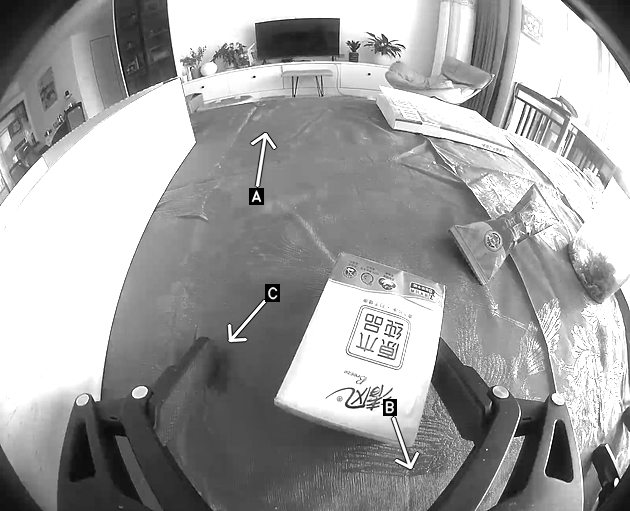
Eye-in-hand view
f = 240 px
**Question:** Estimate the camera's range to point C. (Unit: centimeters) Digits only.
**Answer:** 11.6

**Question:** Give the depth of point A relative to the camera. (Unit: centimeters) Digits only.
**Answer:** 26.0

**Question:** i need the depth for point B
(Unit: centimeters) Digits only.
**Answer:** 7.7

